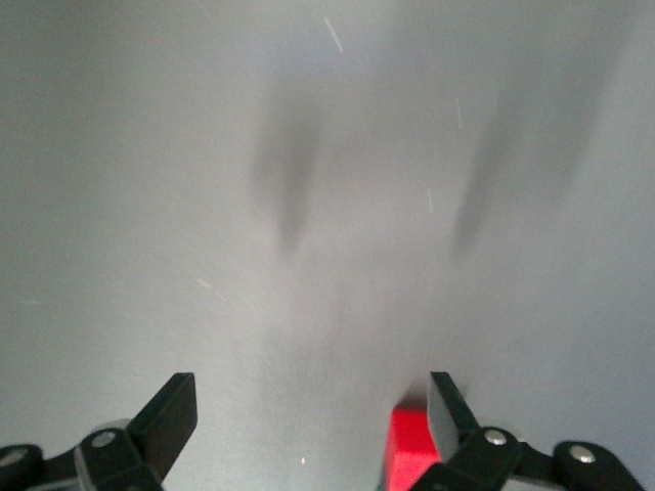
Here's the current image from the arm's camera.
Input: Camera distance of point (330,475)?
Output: about 26.8 cm
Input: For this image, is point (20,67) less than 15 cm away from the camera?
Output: no
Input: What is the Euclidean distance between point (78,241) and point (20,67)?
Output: about 9.2 cm
